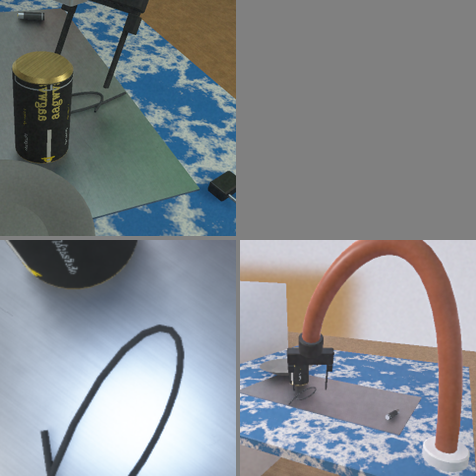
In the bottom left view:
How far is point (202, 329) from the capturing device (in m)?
0.155

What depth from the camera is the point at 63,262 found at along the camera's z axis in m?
0.136

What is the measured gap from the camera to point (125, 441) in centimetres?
14.6

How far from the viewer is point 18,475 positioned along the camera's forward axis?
0.484 feet

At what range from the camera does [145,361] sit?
0.154 meters
